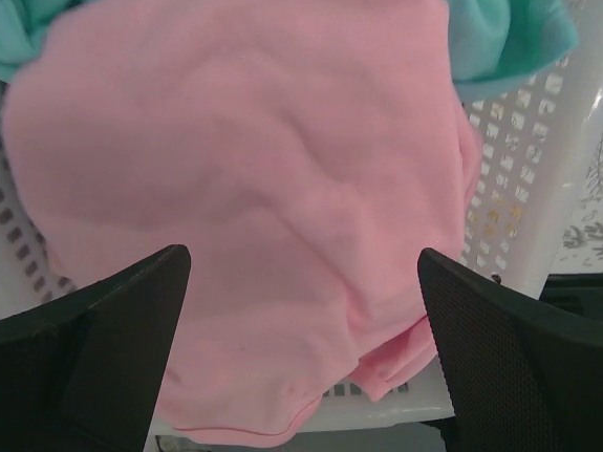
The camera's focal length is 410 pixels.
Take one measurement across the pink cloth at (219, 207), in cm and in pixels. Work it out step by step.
Physical span ≈ 19.9 cm
Endpoints: (67, 275), (458, 101)
Apparent span = √((458 − 67)² + (275 − 101)²) = 428 px
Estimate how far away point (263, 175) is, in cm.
17.4
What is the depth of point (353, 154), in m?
0.170
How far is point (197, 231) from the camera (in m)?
0.191
